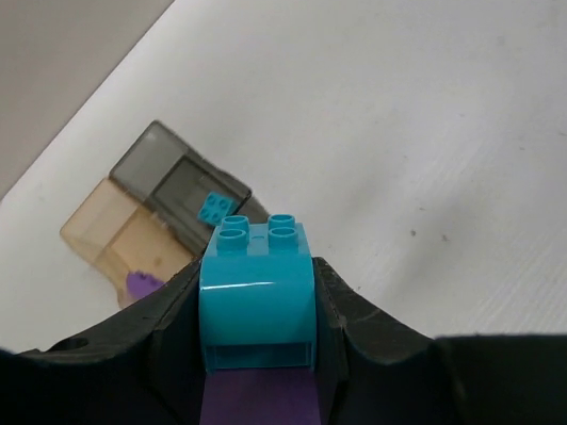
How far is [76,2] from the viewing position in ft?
1.709

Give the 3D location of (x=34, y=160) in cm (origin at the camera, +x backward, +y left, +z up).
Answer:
(-58.5, 35.5, 7.4)

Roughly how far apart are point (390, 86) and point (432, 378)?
17.58 inches

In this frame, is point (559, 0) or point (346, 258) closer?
point (346, 258)

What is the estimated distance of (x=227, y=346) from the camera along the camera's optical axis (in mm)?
116

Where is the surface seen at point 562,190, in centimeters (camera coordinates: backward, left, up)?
(-35.6, -23.7, 1.9)

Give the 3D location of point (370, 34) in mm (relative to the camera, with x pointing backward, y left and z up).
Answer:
(-480, -99, 203)

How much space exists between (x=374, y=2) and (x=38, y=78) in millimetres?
434

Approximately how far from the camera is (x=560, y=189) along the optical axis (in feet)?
1.170

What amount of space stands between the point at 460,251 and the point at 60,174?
1.659 feet

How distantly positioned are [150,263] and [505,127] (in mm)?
385

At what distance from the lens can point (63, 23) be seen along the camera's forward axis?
0.523 metres

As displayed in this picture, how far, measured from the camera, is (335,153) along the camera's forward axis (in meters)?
0.437

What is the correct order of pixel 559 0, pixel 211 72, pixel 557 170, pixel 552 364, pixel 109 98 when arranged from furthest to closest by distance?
pixel 109 98, pixel 211 72, pixel 559 0, pixel 557 170, pixel 552 364

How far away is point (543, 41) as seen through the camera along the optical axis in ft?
1.350

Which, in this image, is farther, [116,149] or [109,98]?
[109,98]

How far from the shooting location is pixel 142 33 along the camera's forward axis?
1.988 feet

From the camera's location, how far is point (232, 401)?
0.121m

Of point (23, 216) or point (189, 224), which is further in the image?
point (23, 216)

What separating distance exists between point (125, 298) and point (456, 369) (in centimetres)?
40.5

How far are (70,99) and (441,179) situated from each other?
50.1 centimetres

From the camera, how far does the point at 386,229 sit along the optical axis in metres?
0.391

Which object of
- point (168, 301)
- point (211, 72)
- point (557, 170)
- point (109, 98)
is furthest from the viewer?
point (109, 98)
